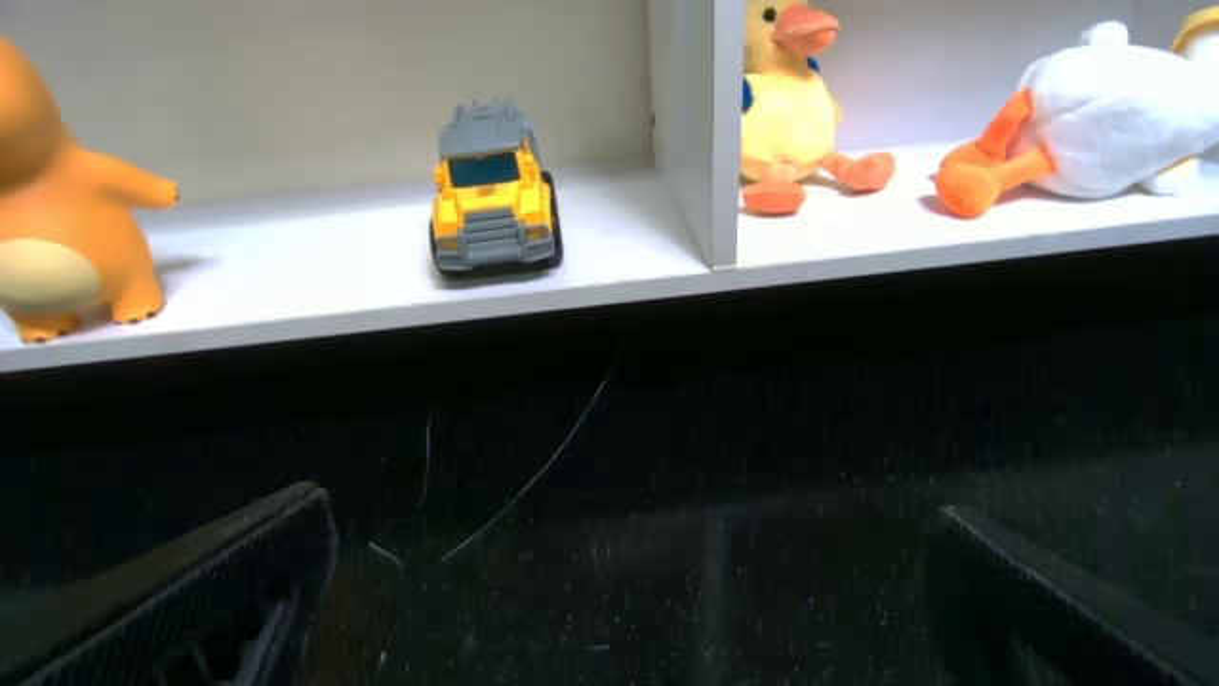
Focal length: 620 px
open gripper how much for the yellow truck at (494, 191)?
Approximately 5.4 centimetres.
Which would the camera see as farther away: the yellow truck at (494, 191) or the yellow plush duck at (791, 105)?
The yellow plush duck.
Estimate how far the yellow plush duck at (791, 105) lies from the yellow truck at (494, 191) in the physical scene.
Approximately 17.6 centimetres.
